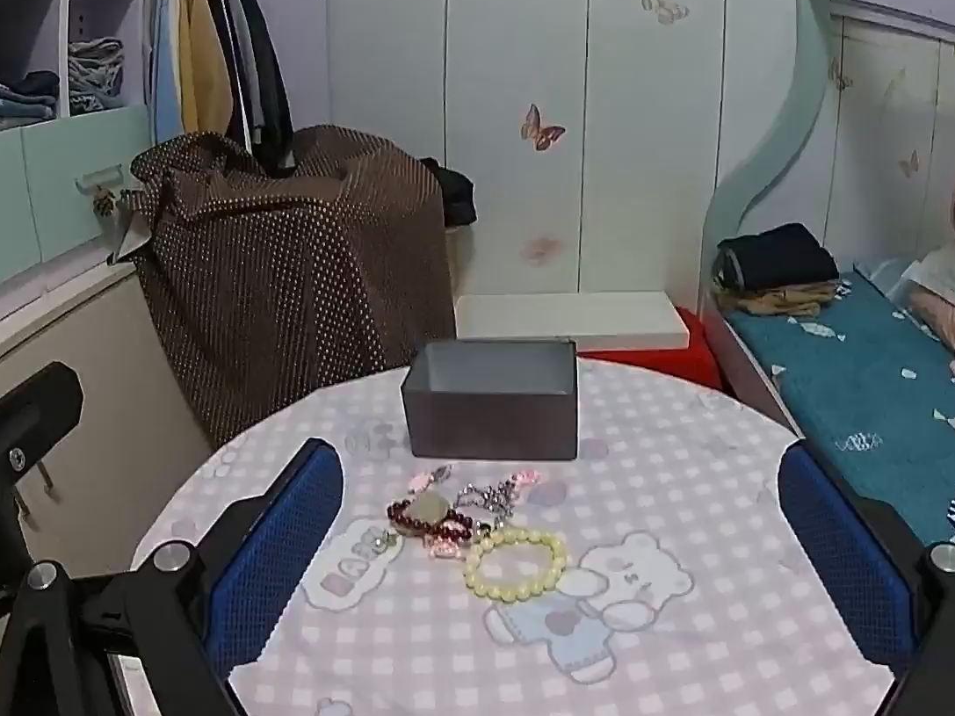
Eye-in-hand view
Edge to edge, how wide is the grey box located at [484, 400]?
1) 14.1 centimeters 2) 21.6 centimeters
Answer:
1)
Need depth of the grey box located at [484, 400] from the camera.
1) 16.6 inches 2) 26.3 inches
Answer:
1)
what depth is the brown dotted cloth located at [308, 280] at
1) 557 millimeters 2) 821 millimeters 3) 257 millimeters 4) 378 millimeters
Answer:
2)
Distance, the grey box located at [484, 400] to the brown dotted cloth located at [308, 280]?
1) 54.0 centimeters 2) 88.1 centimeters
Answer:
1)
